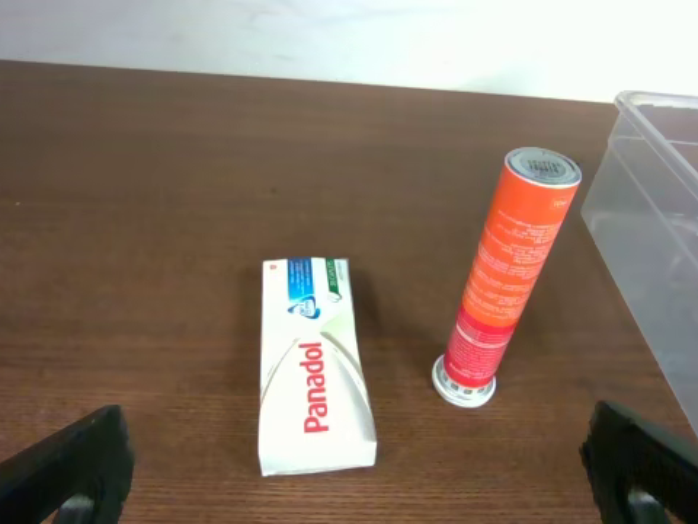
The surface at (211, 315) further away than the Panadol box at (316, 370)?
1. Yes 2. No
1
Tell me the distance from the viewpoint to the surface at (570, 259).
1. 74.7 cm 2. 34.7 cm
2
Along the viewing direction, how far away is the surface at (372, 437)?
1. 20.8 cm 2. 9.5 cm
1
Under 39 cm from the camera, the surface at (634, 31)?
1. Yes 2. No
2
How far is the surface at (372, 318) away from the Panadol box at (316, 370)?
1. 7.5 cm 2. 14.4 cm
1
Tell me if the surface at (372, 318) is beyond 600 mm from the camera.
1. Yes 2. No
2
